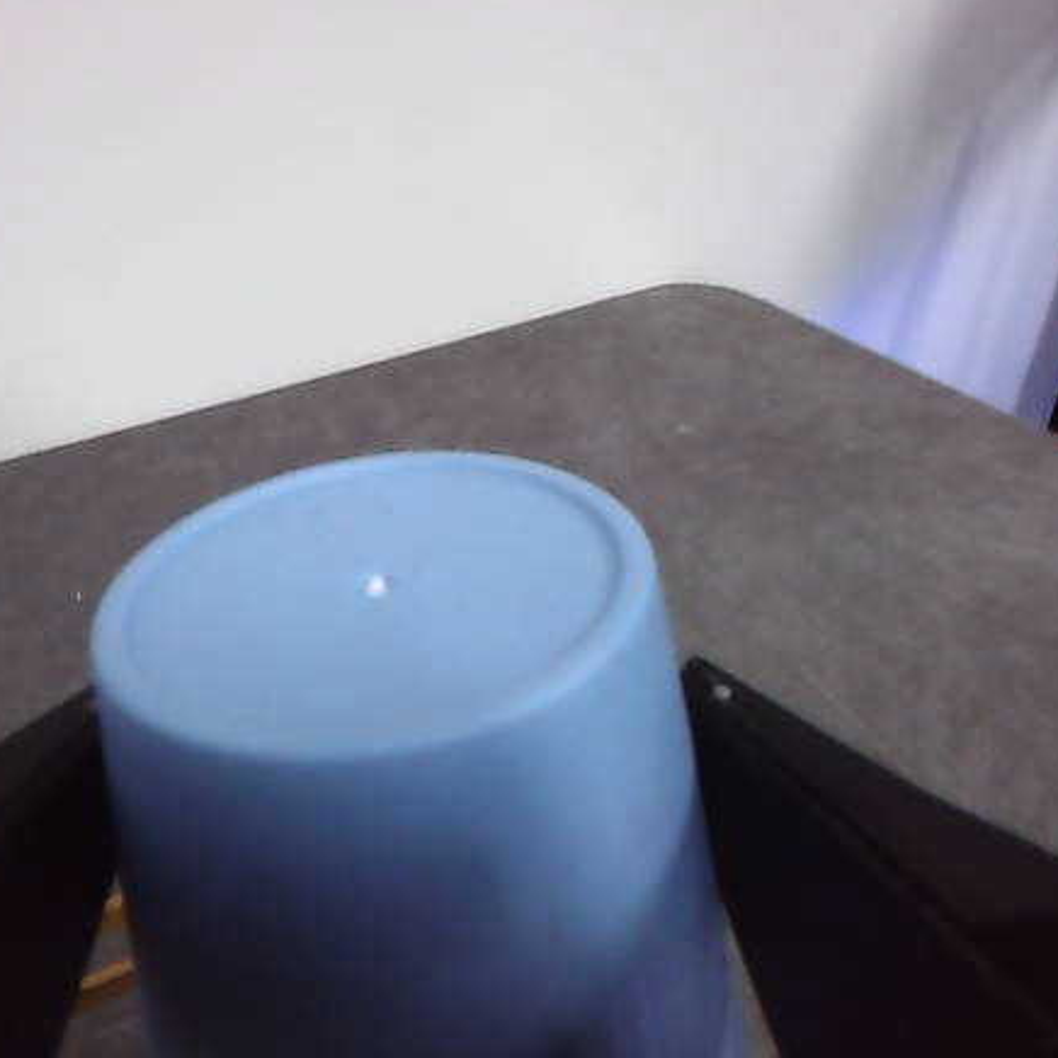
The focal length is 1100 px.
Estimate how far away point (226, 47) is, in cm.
59.9
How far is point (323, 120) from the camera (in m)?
0.646
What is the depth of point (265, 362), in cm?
69.6
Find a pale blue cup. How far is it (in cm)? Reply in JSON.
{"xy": [401, 765], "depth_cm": 8.8}
